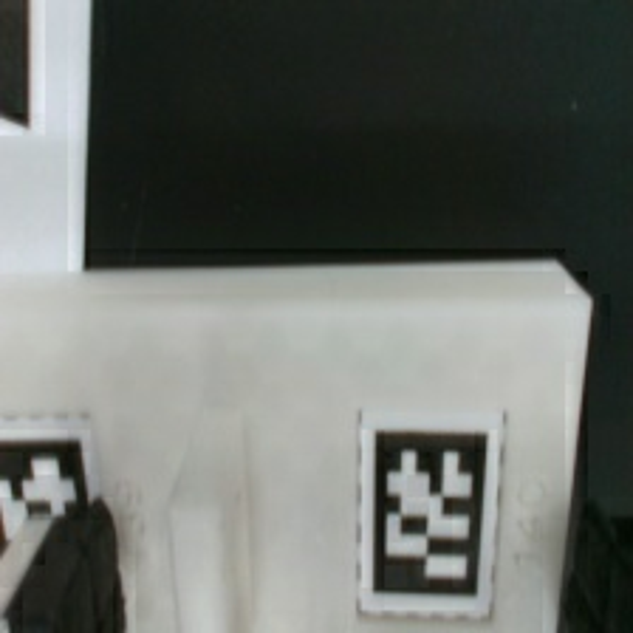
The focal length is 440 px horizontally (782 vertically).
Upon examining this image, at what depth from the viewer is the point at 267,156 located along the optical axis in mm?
86

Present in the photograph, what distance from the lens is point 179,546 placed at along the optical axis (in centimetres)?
7.6

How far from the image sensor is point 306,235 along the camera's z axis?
8.9cm

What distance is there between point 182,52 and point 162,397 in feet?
0.118

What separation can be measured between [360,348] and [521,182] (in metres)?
0.036

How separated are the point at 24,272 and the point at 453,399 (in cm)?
8.6

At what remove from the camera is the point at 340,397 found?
0.081 metres

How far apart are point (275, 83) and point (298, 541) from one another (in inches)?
1.95

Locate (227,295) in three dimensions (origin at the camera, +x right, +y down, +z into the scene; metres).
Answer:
(-0.017, -0.002, 0.079)

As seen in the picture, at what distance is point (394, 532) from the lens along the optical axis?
0.086 metres

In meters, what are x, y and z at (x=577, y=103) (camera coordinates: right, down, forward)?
(0.047, -0.021, 0.082)

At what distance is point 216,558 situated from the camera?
0.078 metres

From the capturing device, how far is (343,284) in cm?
7.8

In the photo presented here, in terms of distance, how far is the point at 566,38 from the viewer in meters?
0.080

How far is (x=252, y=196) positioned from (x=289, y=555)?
40 millimetres

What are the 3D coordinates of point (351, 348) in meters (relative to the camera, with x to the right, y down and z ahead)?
(0.005, 0.004, 0.079)

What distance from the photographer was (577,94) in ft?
0.268

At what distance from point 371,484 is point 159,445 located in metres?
0.040
